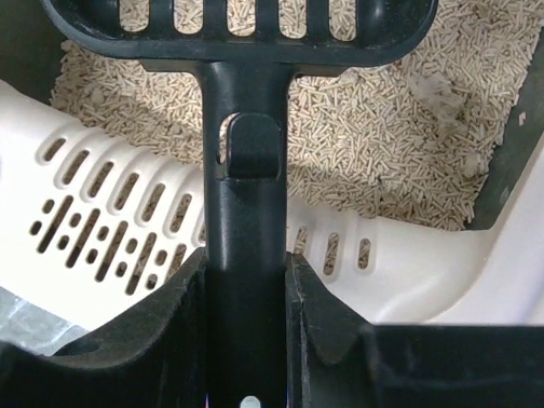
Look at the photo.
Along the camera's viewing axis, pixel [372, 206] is 22.9 cm out.
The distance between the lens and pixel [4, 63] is 20.8 cm.
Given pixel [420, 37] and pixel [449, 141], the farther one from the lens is pixel [449, 141].
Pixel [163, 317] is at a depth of 9.2 cm.
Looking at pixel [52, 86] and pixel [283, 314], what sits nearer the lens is pixel [283, 314].
